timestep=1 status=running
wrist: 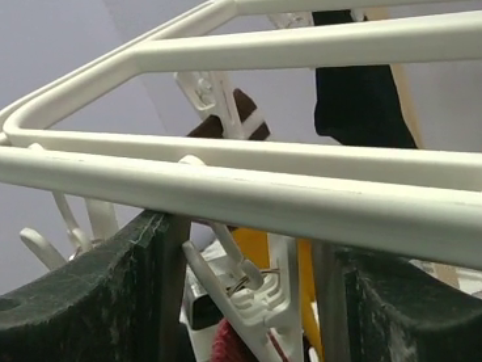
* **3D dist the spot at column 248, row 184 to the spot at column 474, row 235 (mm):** 47
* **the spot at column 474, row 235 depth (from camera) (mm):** 85
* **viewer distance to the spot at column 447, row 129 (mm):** 613
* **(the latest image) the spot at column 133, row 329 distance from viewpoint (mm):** 94
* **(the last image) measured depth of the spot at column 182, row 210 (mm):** 125
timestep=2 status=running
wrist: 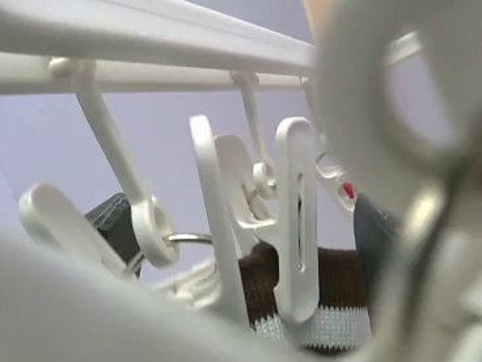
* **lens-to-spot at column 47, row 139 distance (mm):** 772
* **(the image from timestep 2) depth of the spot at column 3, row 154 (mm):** 835
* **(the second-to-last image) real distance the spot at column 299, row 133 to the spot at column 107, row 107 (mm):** 398
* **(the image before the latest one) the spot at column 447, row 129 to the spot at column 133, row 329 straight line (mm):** 593
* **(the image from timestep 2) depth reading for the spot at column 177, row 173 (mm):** 687
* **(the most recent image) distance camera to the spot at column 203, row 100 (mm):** 617
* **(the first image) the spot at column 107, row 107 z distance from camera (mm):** 1002
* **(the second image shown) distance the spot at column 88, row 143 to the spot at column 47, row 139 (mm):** 80
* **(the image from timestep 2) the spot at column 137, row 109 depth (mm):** 671
